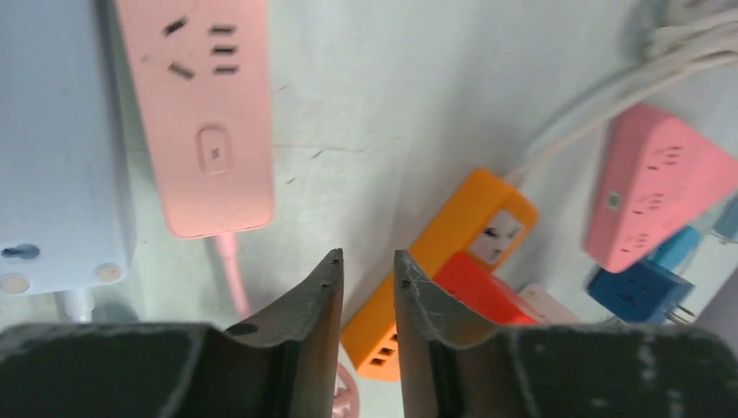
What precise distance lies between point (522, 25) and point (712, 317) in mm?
749

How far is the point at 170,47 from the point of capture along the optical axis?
0.394 feet

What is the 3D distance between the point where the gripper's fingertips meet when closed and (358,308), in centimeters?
12.5

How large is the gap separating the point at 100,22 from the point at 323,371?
4.85 inches

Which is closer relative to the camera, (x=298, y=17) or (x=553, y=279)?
(x=298, y=17)

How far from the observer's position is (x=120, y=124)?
5.64 inches

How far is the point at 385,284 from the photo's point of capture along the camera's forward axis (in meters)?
0.256

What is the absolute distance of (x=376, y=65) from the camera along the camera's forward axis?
7.21 inches

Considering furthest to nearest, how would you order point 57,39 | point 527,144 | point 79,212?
point 527,144 → point 79,212 → point 57,39

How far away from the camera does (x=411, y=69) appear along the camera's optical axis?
0.192m

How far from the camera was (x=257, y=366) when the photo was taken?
46 mm

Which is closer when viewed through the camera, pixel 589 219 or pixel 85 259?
pixel 85 259

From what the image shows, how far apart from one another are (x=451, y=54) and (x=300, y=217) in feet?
0.389

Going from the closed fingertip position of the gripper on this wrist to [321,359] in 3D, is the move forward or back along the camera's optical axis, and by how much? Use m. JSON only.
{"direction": "back", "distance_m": 0.067}

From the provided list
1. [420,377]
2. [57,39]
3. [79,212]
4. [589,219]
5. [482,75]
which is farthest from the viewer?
[589,219]

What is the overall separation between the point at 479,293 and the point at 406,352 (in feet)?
0.431

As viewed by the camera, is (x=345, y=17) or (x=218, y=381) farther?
(x=345, y=17)

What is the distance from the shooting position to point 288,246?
21.2 cm

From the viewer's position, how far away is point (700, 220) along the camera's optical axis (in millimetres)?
445

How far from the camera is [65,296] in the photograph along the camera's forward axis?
158mm

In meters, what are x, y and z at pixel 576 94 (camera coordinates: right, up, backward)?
(0.139, 0.078, -0.252)

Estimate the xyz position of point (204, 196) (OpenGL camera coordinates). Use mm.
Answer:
(-66, 5, -148)

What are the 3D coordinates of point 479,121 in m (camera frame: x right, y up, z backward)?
(0.065, 0.054, -0.228)

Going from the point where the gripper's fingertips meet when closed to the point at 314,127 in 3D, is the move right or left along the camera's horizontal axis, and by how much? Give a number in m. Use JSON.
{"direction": "left", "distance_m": 0.027}

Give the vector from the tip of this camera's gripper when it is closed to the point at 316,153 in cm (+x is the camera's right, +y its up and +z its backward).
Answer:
(-2.7, 4.8, -4.3)

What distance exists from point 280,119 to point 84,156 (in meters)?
0.078

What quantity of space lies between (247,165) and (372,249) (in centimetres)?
11.3
